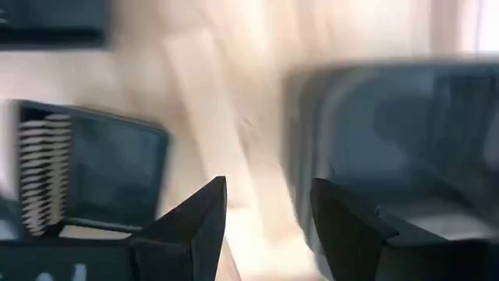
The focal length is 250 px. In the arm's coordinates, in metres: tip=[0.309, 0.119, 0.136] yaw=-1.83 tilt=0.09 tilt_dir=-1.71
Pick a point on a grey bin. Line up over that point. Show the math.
Grey bin: pixel (390, 133)
Where the gripper would land: (242, 105)
Error right in the picture ≈ 0.164 m
Error up in the picture ≈ -0.031 m
Picture right, in the arm's axes = (cos(yaw), sin(yaw)) = (cos(-1.83), sin(-1.83)) = (-0.256, -0.967)
Picture up, in the arm's axes = (-sin(yaw), cos(yaw)) = (0.967, -0.256)
Move = error right · picture right + error up · picture up = 0.164 · (-0.256, -0.967) + (-0.031) · (0.967, -0.256) = (-0.072, -0.151) m
Goal = tip + move = (0.309, 0.119) + (-0.072, -0.151) = (0.237, -0.032) m
Length of the move = √((-0.072)² + (-0.151)²) = 0.167 m
Lined up before moving (within 0.02 m)? 0.167 ≥ 0.02, so no
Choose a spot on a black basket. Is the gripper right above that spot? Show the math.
Black basket: pixel (86, 172)
Where the gripper would land: (242, 105)
Error right in the picture ≈ -0.163 m
Error up in the picture ≈ -0.063 m
Picture right, in the arm's axes = (cos(yaw), sin(yaw)) = (cos(-1.83), sin(-1.83)) = (-0.256, -0.967)
Picture up, in the arm's axes = (-sin(yaw), cos(yaw)) = (0.967, -0.256)
Move = error right · picture right + error up · picture up = -0.163 · (-0.256, -0.967) + (-0.063) · (0.967, -0.256) = (-0.019, 0.174) m
Goal = tip + move = (0.309, 0.119) + (-0.019, 0.174) = (0.290, 0.293) m
Length of the move = √((-0.019)² + 0.174²) = 0.175 m
Lined up (within 0.02 m)? 0.175 ≥ 0.02, so no
